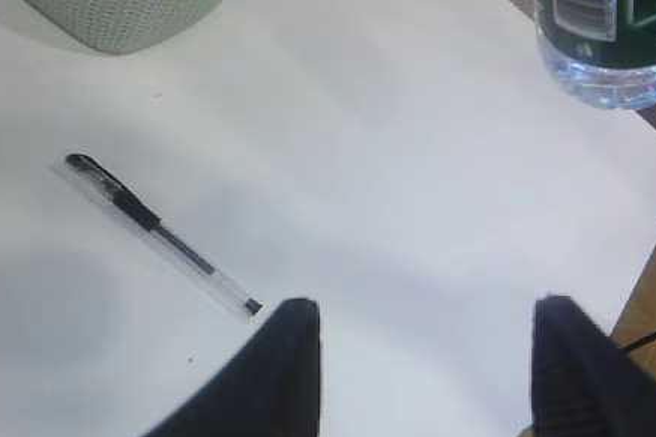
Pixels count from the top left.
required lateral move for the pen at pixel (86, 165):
left
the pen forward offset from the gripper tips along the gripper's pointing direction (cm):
32
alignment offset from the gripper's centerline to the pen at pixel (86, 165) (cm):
21 to the left; 10 down
